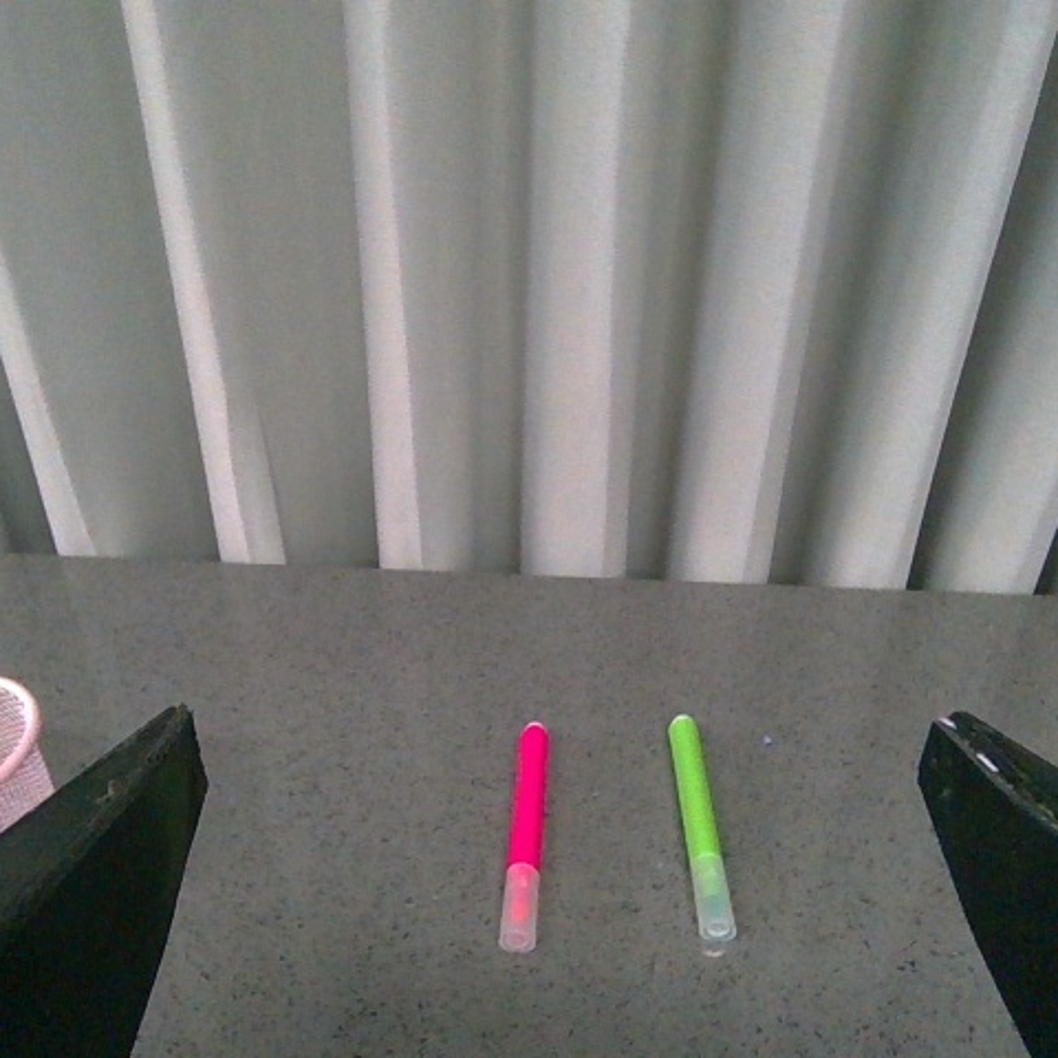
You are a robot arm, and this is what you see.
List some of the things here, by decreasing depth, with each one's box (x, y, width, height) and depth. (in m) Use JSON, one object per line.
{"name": "green marker", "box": [668, 714, 68, 229], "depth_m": 0.381}
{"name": "pink marker", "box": [498, 723, 53, 229], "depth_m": 0.380}

